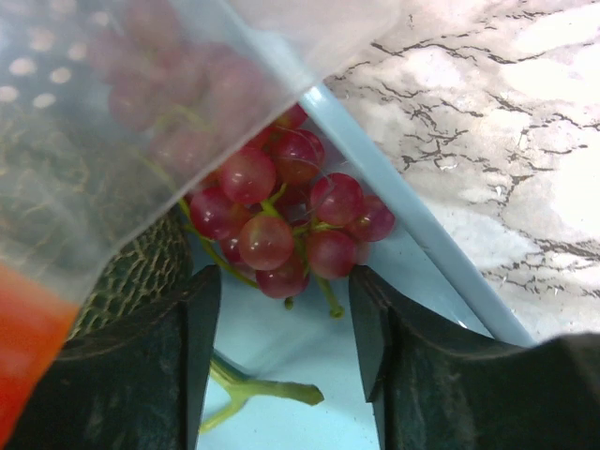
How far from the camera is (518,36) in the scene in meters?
0.130

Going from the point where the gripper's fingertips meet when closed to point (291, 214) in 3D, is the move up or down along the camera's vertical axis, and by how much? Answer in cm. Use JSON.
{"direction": "up", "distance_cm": 2.3}

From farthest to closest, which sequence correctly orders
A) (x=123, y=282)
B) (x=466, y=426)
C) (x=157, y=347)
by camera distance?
(x=123, y=282), (x=157, y=347), (x=466, y=426)

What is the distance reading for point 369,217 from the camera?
0.460 ft

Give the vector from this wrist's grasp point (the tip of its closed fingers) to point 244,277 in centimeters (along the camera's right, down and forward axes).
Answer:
(-2.0, 0.6, 2.3)

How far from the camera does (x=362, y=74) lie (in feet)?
0.480

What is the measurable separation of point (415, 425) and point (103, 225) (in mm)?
140

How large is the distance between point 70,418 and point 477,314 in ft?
0.443

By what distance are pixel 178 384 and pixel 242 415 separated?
0.119m

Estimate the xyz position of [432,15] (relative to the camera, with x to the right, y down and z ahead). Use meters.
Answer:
(0.049, -0.078, 0.135)

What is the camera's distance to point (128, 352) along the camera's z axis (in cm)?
6.9

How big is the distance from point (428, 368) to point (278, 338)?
0.415 ft

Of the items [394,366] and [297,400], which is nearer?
[394,366]

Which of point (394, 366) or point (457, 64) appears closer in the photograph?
point (394, 366)

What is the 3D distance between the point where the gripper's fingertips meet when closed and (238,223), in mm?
27

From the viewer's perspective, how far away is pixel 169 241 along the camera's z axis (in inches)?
5.95

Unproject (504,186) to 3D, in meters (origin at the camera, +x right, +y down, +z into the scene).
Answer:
(0.079, -0.016, 0.143)

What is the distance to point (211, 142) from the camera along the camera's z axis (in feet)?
0.477

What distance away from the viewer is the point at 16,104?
0.511 feet

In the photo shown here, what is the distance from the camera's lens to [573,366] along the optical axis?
1.39 inches

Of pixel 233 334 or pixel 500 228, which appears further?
pixel 233 334

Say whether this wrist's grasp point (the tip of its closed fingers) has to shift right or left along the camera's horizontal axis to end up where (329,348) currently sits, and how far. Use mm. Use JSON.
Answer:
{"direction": "right", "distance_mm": 20}

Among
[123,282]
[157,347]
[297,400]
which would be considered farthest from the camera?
[297,400]

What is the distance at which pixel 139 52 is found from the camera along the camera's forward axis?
0.484 ft

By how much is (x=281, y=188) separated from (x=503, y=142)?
87 millimetres

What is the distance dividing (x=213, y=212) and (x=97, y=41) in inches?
3.43

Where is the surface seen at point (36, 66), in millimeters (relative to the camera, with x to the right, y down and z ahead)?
(-112, -68, 153)
